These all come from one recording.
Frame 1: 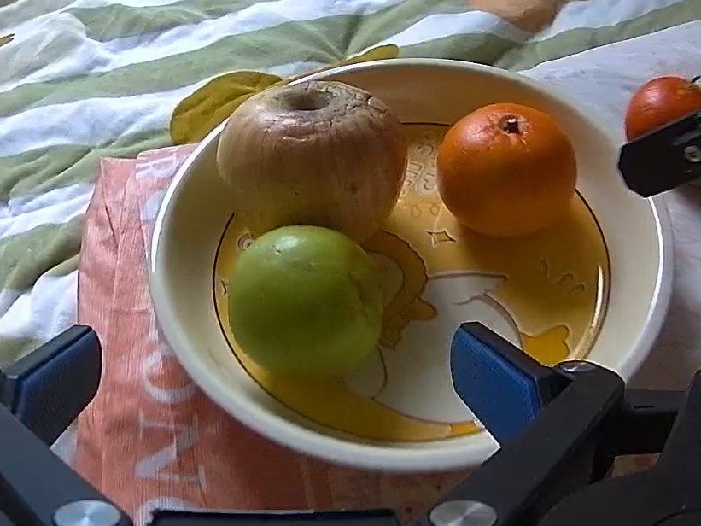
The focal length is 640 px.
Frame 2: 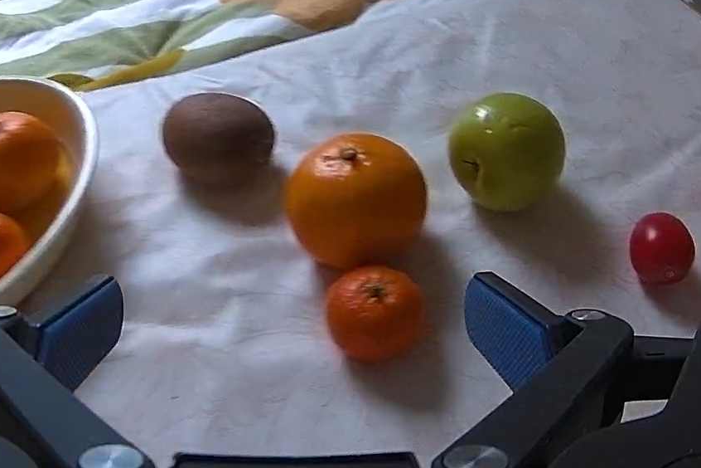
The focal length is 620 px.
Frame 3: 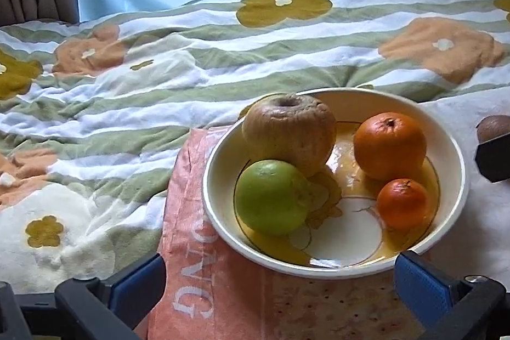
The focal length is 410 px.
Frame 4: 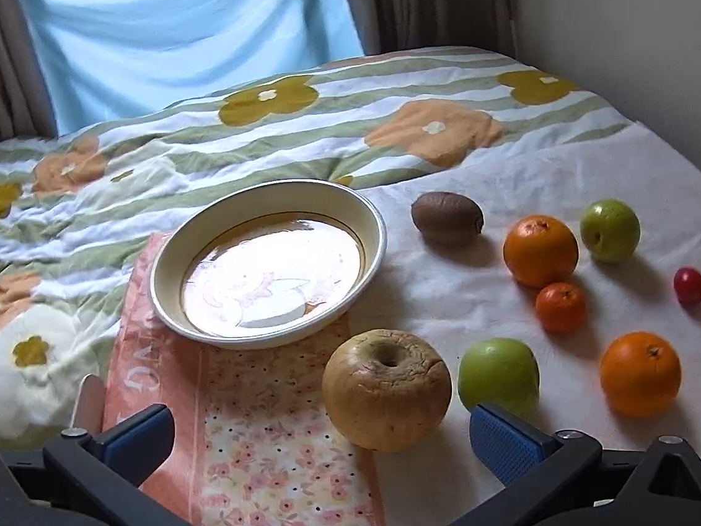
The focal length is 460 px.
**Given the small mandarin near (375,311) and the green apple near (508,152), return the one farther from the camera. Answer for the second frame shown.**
green apple

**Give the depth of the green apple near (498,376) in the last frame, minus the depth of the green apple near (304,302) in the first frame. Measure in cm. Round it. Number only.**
5

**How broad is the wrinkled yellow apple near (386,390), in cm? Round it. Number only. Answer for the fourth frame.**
7

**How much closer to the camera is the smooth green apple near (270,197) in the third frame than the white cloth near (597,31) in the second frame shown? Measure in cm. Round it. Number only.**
11

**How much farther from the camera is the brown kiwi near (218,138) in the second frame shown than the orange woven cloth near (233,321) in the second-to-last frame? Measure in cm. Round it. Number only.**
5

